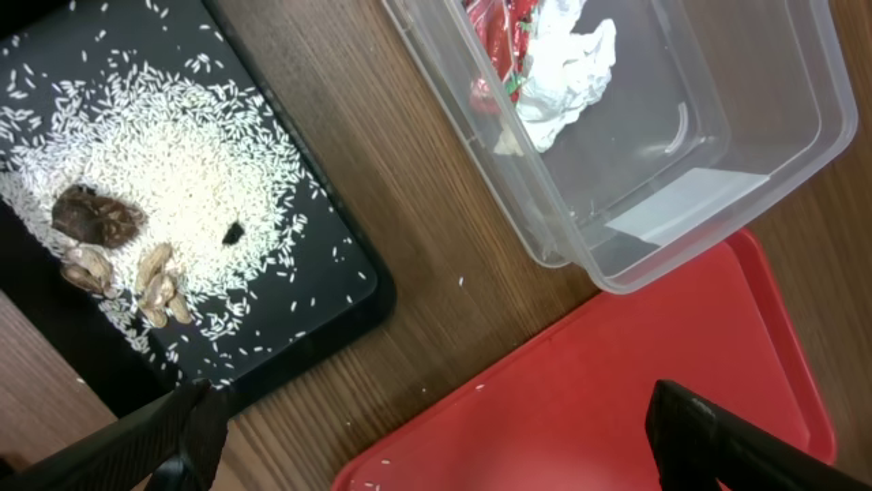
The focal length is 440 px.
<question>Does the black tray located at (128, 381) lie on the left-hand or right-hand side of the gripper?</question>
<answer>left</answer>
<question>Forward gap along the gripper's pointing direction between gripper tips and the black tray? Report lengths in inches. Number only.</question>
<answer>6.0</answer>
